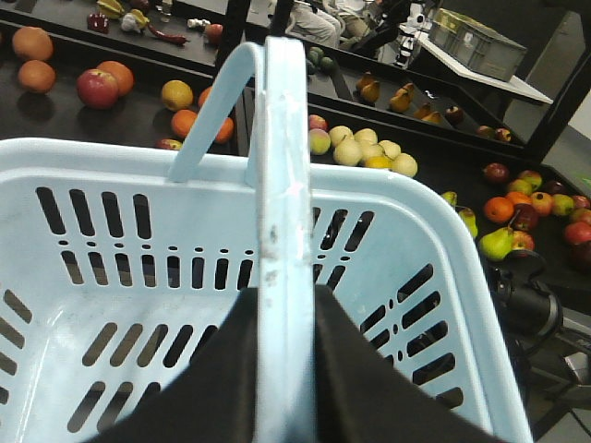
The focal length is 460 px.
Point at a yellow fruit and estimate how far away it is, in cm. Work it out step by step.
Pixel: (177, 93)
Edges: (161, 99), (192, 91)
Size in pixels = √((192 − 161)² + (99 − 91)²) = 32 px
Physical size ≈ 8.4 cm
Distance = focal length × physical size ÷ size in pixels = 460 × 8.4 ÷ 32 = 120.8 cm
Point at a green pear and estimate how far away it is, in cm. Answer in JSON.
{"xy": [497, 242], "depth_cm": 108.2}
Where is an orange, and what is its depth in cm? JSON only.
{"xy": [118, 75], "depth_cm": 115.2}
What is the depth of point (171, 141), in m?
0.93
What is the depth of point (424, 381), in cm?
26.0
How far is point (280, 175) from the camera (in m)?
0.12
